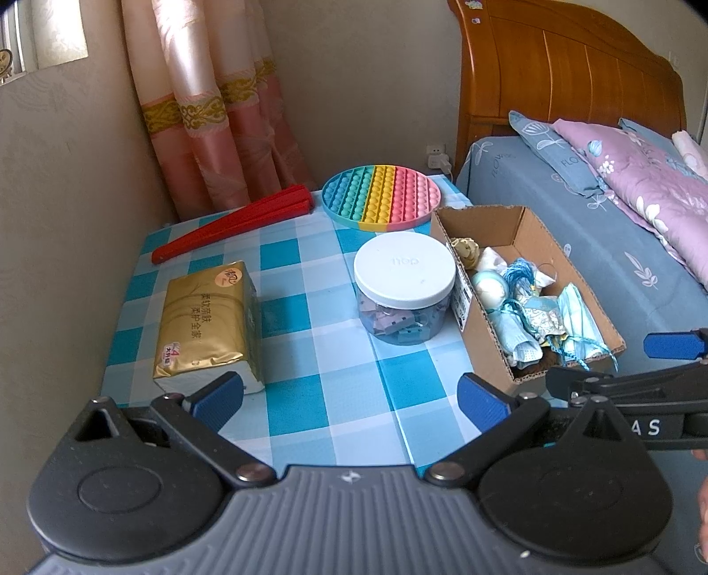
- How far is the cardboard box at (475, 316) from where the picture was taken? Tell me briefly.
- Depth: 27.9 cm.
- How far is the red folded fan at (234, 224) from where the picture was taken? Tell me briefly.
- Depth: 48.3 cm.
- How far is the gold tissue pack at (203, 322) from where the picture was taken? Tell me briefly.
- Depth: 28.8 cm.
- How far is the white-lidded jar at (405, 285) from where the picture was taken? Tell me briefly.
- Depth: 29.3 cm.
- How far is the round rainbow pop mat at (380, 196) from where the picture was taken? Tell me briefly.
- Depth: 50.7 cm.
